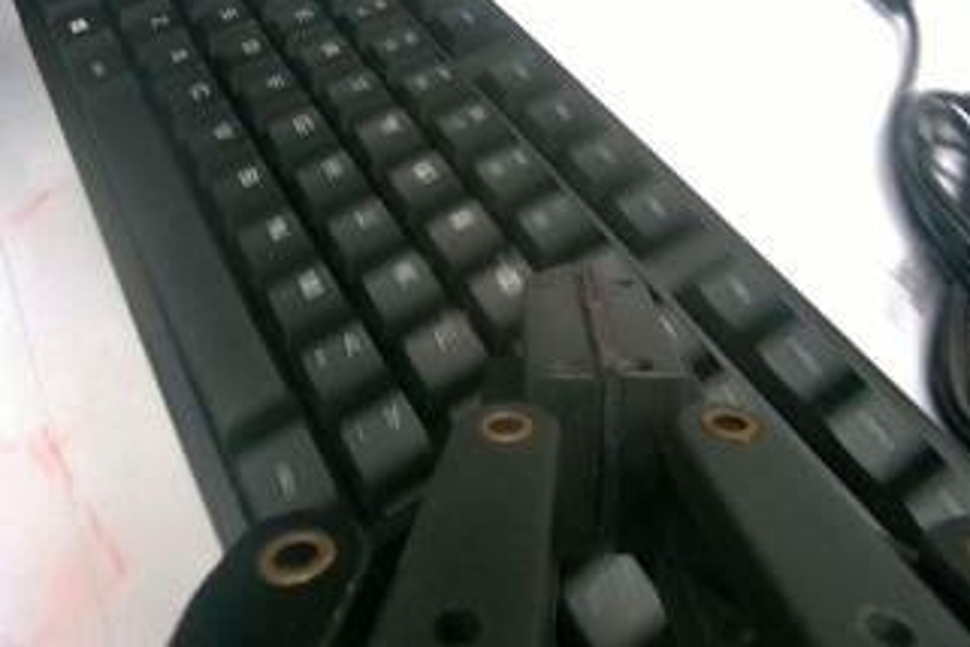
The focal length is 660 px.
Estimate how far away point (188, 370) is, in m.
0.139
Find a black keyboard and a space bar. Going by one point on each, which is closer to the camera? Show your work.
Black keyboard: pixel (352, 158), depth ≈ 17.4 cm
Space bar: pixel (237, 382), depth ≈ 13.5 cm
Depths: 13.5 < 17.4
Answer: space bar
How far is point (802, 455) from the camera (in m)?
0.065
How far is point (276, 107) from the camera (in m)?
0.176
